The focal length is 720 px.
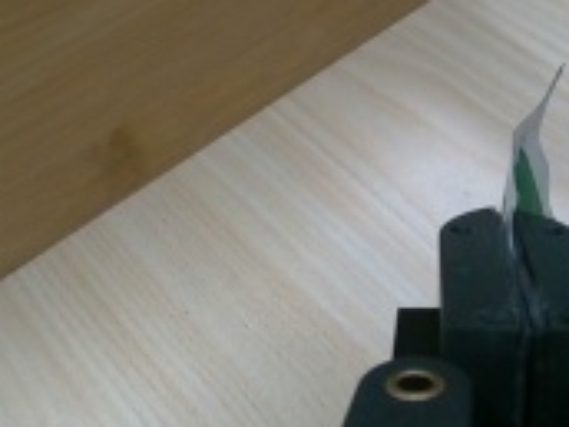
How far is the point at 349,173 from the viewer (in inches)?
8.32

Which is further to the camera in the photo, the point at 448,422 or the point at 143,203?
the point at 143,203

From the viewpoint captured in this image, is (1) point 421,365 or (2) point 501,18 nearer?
(1) point 421,365

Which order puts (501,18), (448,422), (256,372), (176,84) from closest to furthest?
(448,422)
(256,372)
(176,84)
(501,18)

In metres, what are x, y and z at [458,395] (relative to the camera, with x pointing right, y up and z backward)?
(0.017, -0.018, -0.068)

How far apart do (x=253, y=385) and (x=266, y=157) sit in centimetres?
7.2

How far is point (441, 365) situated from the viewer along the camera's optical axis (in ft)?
0.240

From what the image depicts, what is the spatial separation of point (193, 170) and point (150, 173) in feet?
0.039

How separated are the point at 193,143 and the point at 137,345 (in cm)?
6.3

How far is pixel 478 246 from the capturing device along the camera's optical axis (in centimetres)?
9.7

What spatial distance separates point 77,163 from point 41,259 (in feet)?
0.096

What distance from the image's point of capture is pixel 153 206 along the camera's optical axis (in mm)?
215

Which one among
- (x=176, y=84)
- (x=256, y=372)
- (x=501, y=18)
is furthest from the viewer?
(x=501, y=18)

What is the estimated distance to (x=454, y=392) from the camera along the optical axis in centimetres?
6.9

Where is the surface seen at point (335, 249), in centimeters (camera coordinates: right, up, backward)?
(1.4, -1.0, -19.7)

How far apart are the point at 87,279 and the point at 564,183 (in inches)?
5.24

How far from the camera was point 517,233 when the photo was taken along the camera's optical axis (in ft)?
0.346

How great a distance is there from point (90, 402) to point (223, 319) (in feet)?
0.116

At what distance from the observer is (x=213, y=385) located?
180 millimetres

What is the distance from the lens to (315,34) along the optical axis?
226 millimetres

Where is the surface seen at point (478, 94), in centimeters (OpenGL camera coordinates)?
(6.1, 3.8, -22.2)

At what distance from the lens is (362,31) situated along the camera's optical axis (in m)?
0.239

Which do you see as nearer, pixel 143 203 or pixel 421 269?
pixel 421 269
